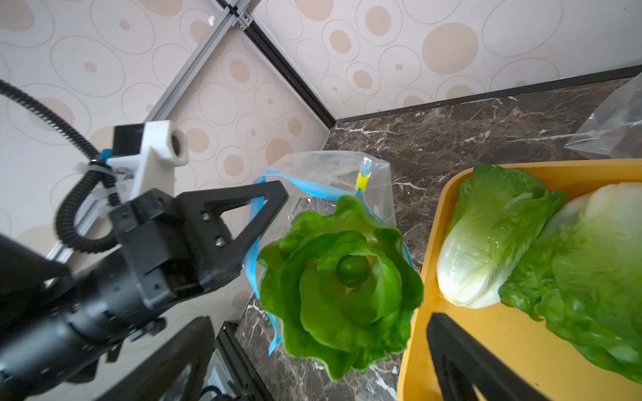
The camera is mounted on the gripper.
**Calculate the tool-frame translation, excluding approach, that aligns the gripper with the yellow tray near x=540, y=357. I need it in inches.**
right by 10.3 in / down by 7.4 in

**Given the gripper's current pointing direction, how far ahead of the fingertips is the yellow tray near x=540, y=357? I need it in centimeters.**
about 9.9 cm

